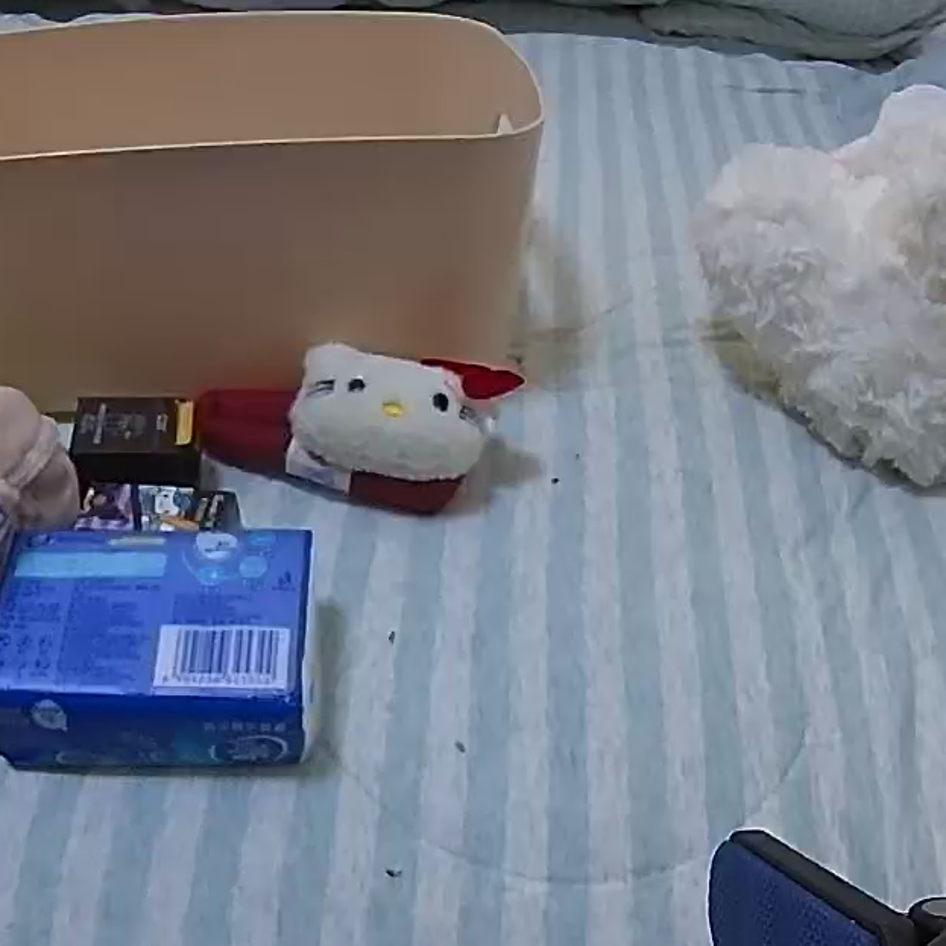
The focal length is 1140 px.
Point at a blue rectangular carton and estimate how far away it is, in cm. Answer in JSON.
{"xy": [151, 653], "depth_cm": 31.7}
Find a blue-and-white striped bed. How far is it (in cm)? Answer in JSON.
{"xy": [674, 668], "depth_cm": 36.1}
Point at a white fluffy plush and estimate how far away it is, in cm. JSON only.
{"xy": [887, 327], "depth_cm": 40.0}
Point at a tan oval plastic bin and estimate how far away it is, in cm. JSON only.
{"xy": [166, 228], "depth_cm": 38.5}
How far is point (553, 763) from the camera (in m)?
0.337
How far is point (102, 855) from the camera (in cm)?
31.3
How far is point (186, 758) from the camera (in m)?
0.326
